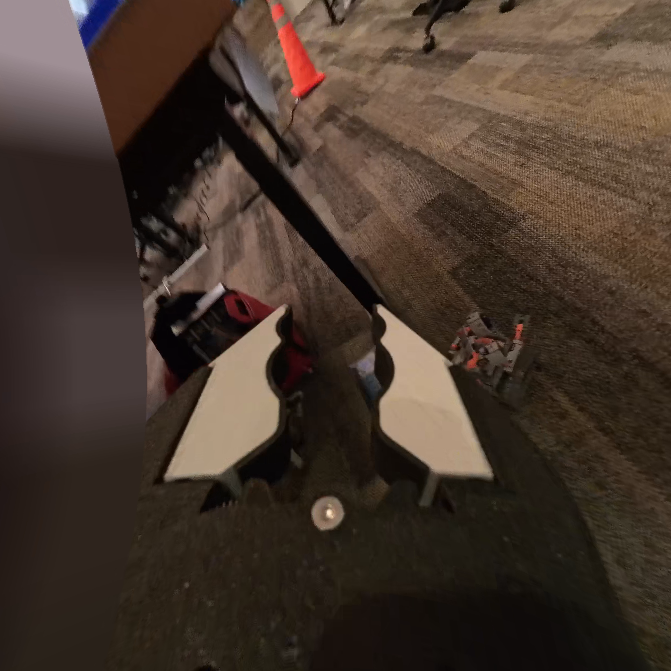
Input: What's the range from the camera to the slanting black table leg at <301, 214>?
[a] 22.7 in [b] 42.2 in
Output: [a]
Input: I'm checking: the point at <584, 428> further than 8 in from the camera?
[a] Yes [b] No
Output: [a]
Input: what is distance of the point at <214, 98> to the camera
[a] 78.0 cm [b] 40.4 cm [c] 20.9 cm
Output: [b]
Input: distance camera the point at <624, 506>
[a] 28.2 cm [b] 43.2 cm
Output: [b]
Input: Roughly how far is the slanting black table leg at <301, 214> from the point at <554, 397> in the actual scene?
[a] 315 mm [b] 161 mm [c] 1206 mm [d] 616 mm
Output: [d]
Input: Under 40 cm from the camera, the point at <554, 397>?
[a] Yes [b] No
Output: [b]
